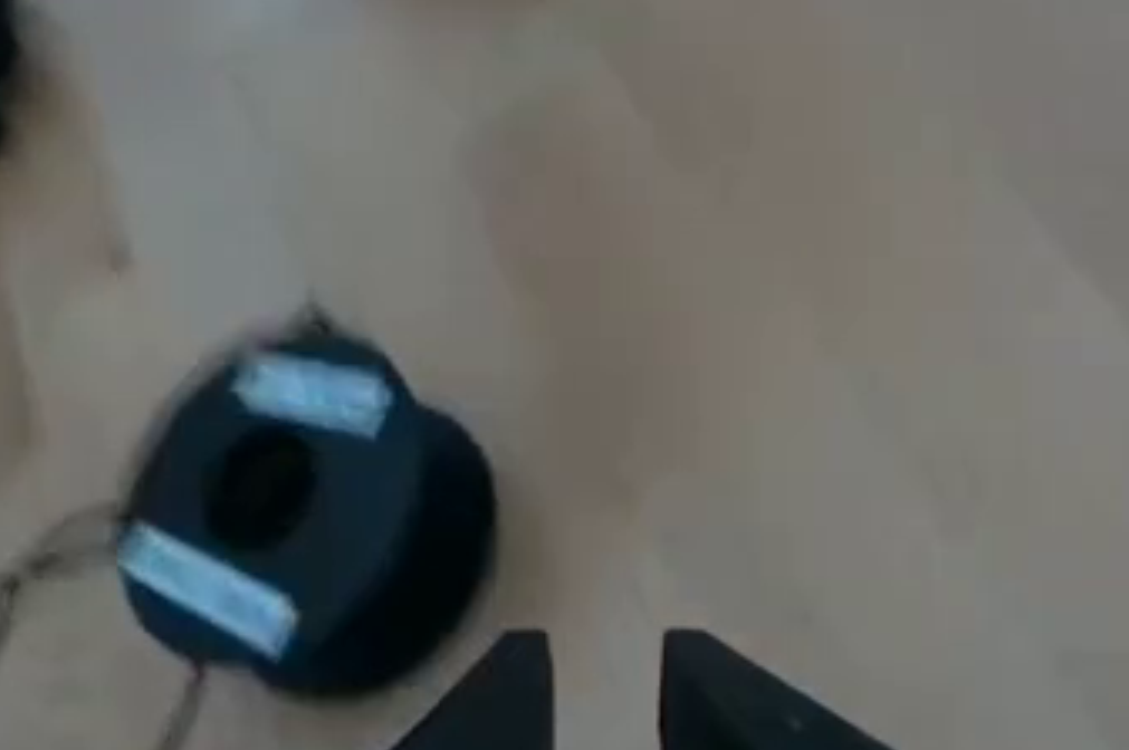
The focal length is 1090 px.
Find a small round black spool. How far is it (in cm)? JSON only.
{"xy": [309, 503], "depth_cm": 19.2}
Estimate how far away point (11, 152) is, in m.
0.339
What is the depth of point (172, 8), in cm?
32.9
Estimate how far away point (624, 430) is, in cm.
21.1
